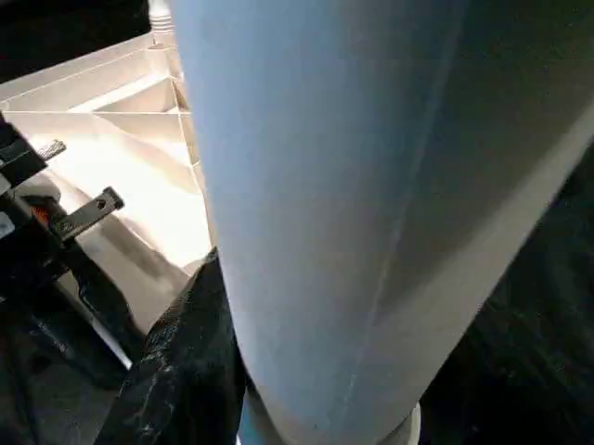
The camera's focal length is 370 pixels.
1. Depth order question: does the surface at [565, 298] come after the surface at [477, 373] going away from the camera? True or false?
True
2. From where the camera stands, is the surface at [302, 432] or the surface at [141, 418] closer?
That's the surface at [141, 418].
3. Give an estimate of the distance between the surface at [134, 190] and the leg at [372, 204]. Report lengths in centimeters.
Around 30.3 centimetres.
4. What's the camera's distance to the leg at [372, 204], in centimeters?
It's roughly 4.4 centimetres from the lens.
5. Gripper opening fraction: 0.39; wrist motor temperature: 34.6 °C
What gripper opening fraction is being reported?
0.39
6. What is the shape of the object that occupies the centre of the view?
A rounded, tapering column, narrower towards the bottom.
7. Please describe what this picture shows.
The picture shows a large, pale, smooth tapered object in the foreground, with a cream-coloured ribbed piece, a dark mechanism and black, wrinkled material around it.
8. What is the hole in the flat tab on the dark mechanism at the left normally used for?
Such a hole is normally used to take a bolt, screw or pin for fastening.
